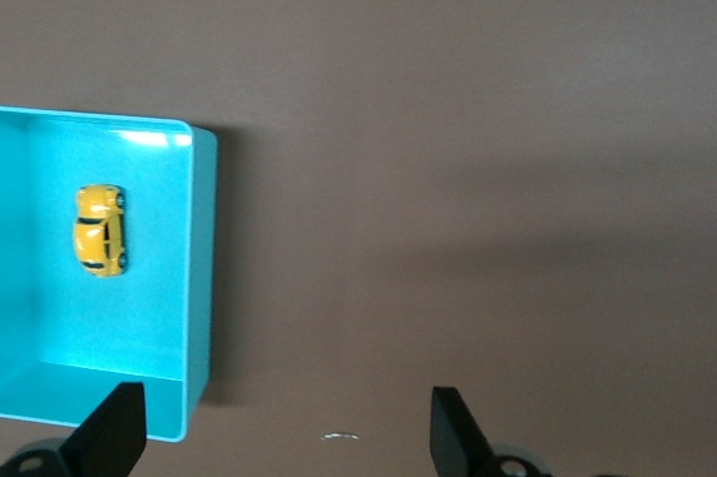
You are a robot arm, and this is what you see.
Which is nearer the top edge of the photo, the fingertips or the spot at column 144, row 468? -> The fingertips.
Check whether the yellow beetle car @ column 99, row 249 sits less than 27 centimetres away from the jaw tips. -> No.
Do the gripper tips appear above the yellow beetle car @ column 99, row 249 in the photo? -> No.
